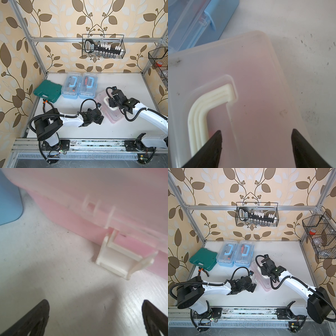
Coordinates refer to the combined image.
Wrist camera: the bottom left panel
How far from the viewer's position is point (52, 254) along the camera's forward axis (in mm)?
139

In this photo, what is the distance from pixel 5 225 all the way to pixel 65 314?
0.147 metres

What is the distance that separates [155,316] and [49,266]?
0.414ft

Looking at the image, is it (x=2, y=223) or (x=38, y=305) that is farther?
(x=2, y=223)

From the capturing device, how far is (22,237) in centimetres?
14.8

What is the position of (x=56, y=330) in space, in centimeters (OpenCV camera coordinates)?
(-3.2, 8.8, 11.8)

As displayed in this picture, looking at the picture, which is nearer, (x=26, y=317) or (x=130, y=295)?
(x=26, y=317)

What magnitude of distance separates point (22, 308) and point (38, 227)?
10.4 centimetres

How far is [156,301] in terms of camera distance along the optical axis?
11.5 centimetres

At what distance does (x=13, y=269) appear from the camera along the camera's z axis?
13.8cm

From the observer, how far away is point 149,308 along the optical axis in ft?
0.246

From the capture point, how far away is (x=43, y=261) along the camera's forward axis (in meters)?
0.138

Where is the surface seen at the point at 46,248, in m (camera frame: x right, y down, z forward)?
(-0.052, -0.005, 0.142)

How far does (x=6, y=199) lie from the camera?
124 millimetres

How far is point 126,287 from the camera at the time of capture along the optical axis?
0.123 metres

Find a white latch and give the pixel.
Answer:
[120, 261]

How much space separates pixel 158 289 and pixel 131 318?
0.052m

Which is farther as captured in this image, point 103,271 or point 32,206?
point 32,206
